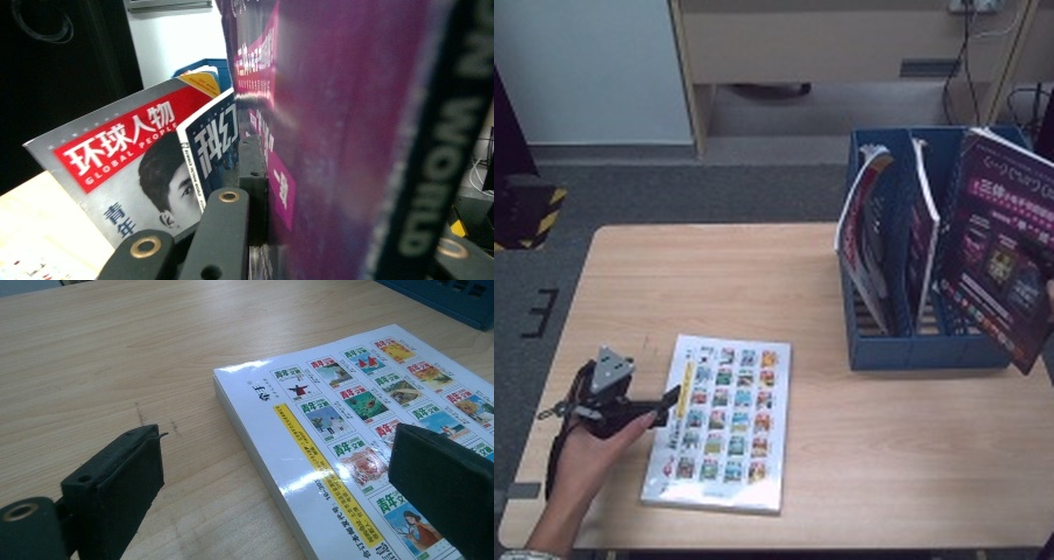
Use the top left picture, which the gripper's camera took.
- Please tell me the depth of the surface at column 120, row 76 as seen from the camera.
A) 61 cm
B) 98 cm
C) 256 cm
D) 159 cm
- D) 159 cm
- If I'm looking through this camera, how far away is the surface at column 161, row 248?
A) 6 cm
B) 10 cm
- A) 6 cm
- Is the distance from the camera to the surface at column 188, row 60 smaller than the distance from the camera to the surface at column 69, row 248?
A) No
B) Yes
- A) No
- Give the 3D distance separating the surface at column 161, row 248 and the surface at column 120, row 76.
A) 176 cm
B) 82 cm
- A) 176 cm
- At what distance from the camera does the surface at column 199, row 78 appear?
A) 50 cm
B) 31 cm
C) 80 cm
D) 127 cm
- B) 31 cm
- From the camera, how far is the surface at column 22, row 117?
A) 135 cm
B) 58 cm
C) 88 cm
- A) 135 cm
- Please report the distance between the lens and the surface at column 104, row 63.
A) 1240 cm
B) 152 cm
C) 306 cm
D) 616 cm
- B) 152 cm
